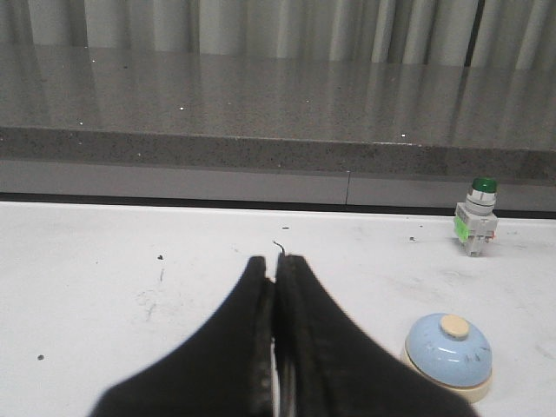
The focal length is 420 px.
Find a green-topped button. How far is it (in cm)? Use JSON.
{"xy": [477, 215], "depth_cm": 44.6}
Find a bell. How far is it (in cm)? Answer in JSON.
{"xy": [449, 356], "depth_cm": 29.5}
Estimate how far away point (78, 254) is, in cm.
43.2
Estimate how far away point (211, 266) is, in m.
0.426
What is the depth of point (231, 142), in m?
0.500
